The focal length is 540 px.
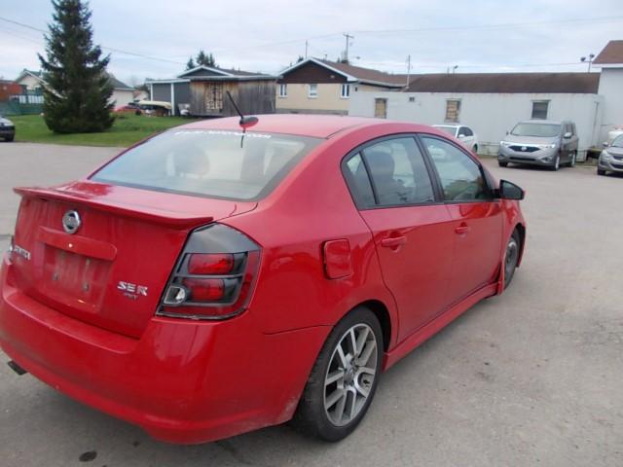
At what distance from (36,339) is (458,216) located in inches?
106

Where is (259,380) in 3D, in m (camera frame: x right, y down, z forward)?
(-0.22, 0.63, 2.30)

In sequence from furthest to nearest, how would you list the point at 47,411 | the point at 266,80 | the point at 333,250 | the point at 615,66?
the point at 266,80
the point at 615,66
the point at 47,411
the point at 333,250

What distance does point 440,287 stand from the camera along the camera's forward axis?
11.8 feet

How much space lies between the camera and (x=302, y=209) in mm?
2527

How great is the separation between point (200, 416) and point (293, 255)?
76 cm

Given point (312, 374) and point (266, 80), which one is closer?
point (312, 374)

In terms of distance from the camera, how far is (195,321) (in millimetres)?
2141

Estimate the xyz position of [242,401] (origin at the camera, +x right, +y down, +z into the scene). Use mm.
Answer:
(-289, 708, 2275)

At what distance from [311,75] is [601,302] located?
42.1m

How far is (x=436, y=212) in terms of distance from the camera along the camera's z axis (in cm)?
350

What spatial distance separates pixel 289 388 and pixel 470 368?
177 cm

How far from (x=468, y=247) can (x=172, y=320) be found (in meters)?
2.47

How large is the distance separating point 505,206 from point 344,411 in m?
2.66

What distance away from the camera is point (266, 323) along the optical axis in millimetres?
2260

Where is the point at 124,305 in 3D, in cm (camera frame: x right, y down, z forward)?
(-80, 31, 229)

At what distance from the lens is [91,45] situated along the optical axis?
32.2 metres

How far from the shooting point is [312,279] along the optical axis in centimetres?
244

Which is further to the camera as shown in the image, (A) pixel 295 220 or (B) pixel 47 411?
(B) pixel 47 411

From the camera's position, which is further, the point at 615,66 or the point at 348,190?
the point at 615,66

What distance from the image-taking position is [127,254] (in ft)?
7.56

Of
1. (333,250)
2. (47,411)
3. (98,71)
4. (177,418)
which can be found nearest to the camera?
(177,418)

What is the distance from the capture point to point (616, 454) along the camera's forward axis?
2.79 m
